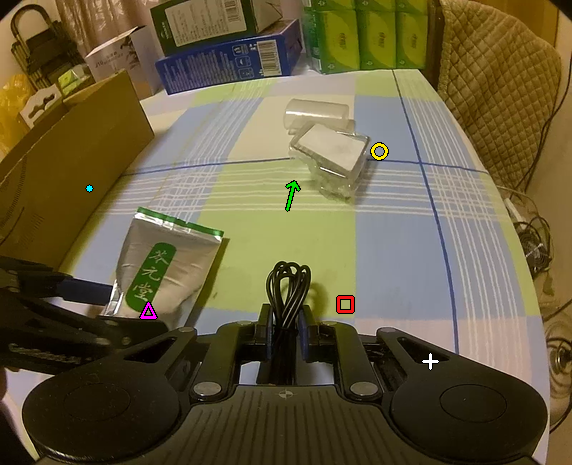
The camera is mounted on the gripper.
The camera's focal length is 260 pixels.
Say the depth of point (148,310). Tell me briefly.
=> It's roughly 16.2cm from the lens.
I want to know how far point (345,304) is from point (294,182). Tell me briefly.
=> About 13.3cm apart.
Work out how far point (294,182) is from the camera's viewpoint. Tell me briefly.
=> Roughly 25.8cm.
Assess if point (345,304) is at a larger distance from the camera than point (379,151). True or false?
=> False.
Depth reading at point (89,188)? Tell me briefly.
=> It's about 27.4cm away.
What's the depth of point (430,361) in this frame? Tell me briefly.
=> Maybe 6.8cm.
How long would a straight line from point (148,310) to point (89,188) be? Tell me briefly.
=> Roughly 22.9cm.
